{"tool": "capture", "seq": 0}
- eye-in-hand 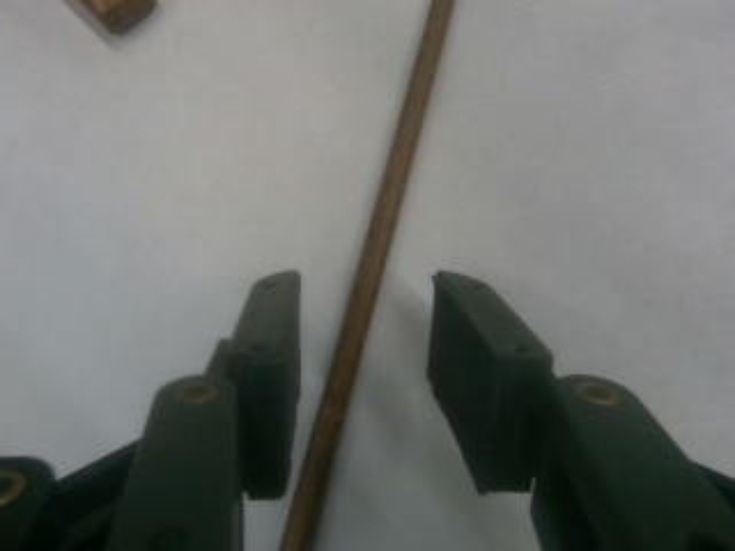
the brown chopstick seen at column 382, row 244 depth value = 5 inches
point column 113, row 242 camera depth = 5 inches
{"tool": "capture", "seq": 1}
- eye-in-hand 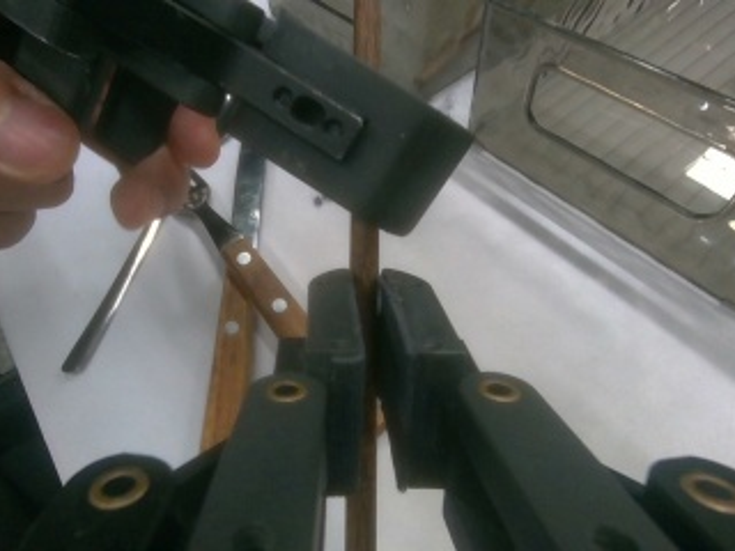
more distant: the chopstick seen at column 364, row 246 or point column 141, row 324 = point column 141, row 324
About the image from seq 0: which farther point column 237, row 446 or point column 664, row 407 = point column 664, row 407
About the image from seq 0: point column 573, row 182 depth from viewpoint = 5 inches
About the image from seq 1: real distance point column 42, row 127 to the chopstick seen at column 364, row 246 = 3 inches
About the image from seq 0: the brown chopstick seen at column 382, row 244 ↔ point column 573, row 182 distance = 2 inches
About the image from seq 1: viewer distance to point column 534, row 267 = 9 inches
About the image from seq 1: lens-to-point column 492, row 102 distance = 9 inches
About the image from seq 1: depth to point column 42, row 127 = 4 inches
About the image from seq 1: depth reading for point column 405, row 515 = 7 inches
